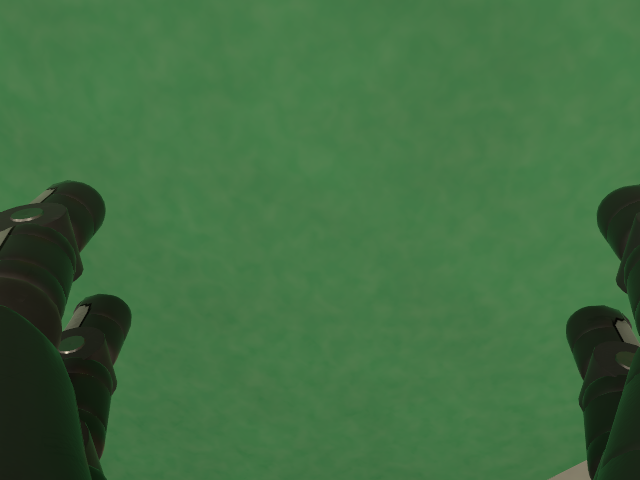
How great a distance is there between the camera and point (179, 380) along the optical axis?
1.147 meters

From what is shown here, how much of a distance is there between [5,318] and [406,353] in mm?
1055

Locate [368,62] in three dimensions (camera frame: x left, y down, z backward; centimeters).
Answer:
(-8.2, -29.9, -79.4)

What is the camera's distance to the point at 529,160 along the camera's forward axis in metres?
0.852

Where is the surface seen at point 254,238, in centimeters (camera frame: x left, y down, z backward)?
(13.3, -0.3, -95.8)

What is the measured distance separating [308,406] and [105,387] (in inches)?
43.61

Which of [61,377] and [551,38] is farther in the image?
[551,38]

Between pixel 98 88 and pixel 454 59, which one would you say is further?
pixel 98 88

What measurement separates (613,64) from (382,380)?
77.7cm

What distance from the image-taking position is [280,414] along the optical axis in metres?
1.177

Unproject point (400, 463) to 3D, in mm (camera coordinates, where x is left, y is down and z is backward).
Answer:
(-210, 583, -1230)

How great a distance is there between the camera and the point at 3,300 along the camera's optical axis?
0.248ft

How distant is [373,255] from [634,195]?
0.847 meters

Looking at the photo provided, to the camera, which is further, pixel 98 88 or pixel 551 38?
pixel 98 88

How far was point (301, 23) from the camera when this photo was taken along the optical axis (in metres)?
0.774

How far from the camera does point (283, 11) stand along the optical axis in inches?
30.21

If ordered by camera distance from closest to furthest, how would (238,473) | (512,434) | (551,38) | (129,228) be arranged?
(551,38) → (129,228) → (512,434) → (238,473)

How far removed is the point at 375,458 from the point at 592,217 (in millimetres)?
790

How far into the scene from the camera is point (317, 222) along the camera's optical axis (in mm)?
934

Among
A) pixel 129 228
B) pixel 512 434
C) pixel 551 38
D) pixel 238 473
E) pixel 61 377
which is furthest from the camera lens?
pixel 238 473

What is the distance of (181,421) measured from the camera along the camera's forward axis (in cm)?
121.1

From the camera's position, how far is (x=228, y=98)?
836 millimetres

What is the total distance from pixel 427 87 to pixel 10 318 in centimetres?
81.8
